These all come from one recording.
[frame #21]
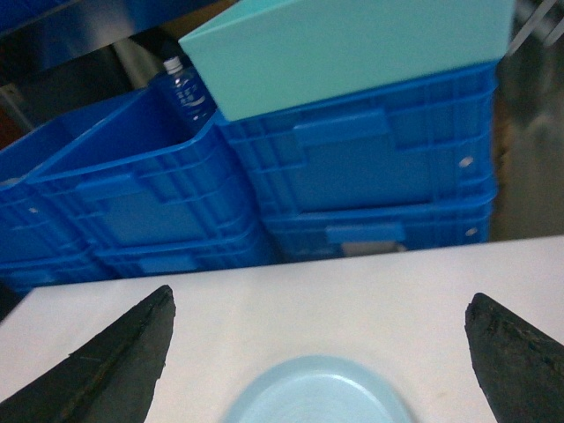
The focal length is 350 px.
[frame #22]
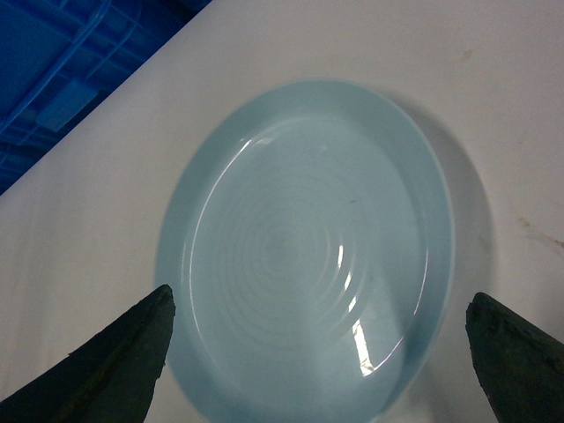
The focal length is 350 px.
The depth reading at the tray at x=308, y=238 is 186 millimeters.
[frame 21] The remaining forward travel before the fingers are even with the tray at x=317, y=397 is 131 millimeters.
